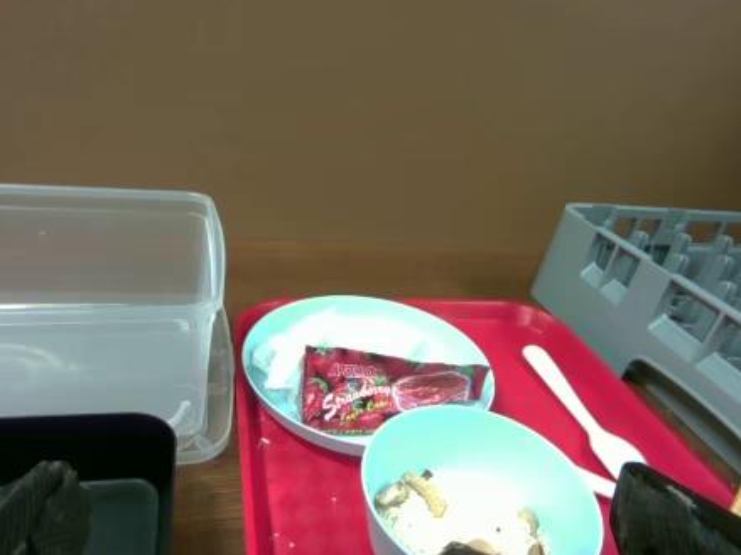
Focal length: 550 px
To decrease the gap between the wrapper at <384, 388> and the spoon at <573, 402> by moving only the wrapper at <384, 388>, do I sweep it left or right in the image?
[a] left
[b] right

b

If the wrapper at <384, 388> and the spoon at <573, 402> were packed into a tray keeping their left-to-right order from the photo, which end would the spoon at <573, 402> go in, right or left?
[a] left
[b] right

b

